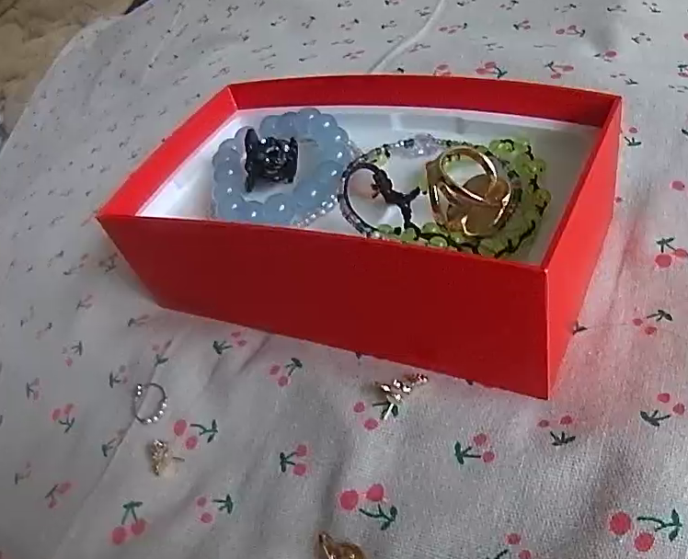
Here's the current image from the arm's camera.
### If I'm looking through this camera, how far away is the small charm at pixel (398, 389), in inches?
about 6.8 inches

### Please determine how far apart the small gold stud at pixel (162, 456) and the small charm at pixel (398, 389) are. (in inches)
about 3.6 inches

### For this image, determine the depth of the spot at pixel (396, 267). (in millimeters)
about 149 millimeters

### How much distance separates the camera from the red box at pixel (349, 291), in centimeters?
about 16.8 centimeters

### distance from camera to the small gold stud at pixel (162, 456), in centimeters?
about 19.2 centimeters

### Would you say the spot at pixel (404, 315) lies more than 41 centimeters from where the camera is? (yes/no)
no

